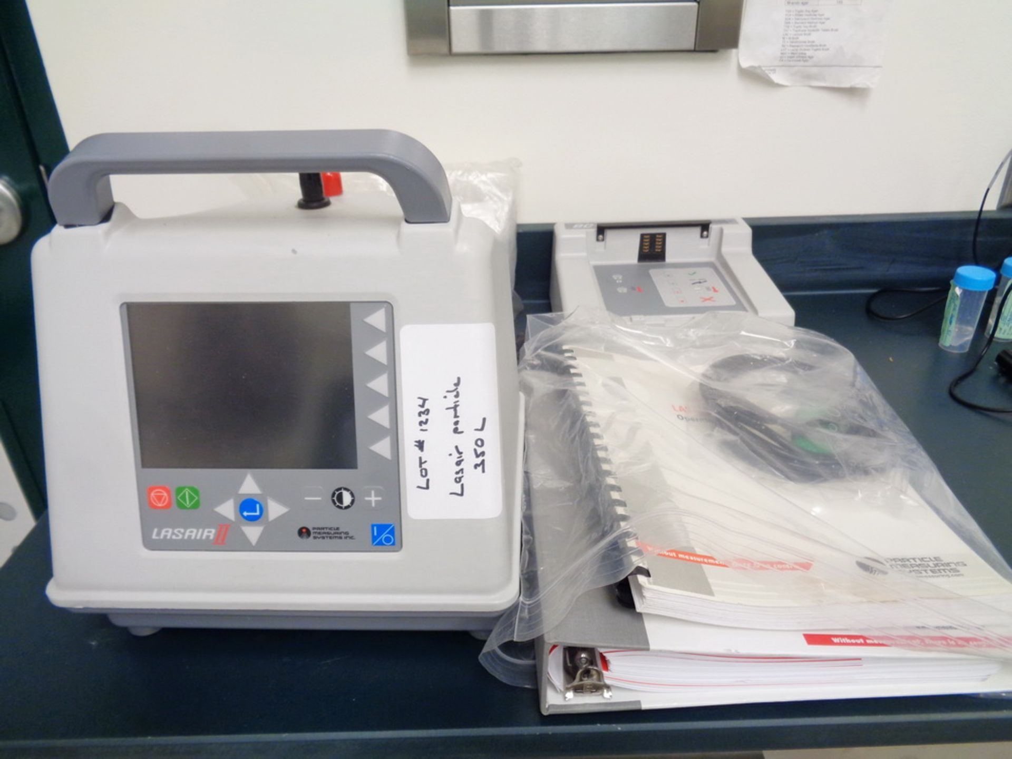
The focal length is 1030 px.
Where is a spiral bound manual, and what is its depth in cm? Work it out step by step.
Pixel: (603, 477)
Edges: (569, 347), (630, 604)
Apparent size = √((630 − 569)² + (604 − 347)²) = 264 px
True size ≈ 16.0 cm
Distance from the camera = focal length × true size ÷ apparent size = 1030 × 16.0 ÷ 264 = 62.4 cm
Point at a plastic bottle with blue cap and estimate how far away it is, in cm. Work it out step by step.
Pixel: (964, 307)
Edges: (950, 350), (979, 266)
Apparent size = √((979 − 950)² + (350 − 266)²) = 89 px
True size ≈ 8.0 cm
Distance from the camera = focal length × true size ÷ apparent size = 1030 × 8.0 ÷ 89 = 92.6 cm
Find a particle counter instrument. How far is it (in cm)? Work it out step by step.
Pixel: (279, 392)
Edges: (77, 150), (474, 628)
Apparent size = √((474 − 77)² + (628 − 150)²) = 621 px
True size ≈ 33.3 cm
Distance from the camera = focal length × true size ÷ apparent size = 1030 × 33.3 ÷ 621 = 55.2 cm
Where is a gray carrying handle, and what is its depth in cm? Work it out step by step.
Pixel: (249, 157)
Edges: (55, 169), (437, 163)
Apparent size = √((437 − 55)² + (169 − 163)²) = 382 px
True size ≈ 19.5 cm
Distance from the camera = focal length × true size ÷ apparent size = 1030 × 19.5 ÷ 382 = 52.6 cm
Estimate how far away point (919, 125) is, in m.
0.983
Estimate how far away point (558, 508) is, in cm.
64.9
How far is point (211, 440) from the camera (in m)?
0.562
